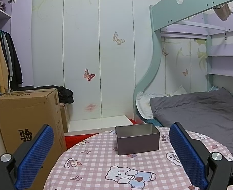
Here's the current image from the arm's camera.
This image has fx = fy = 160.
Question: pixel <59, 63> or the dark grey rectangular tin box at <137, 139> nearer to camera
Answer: The dark grey rectangular tin box at <137, 139>.

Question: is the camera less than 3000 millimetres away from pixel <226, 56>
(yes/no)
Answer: Yes.

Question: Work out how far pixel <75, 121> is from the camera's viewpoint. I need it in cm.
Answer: About 167.8 centimetres.

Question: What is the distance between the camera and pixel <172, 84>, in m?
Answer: About 1.876 metres.

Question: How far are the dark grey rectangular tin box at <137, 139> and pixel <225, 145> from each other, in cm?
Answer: About 67.3 centimetres.

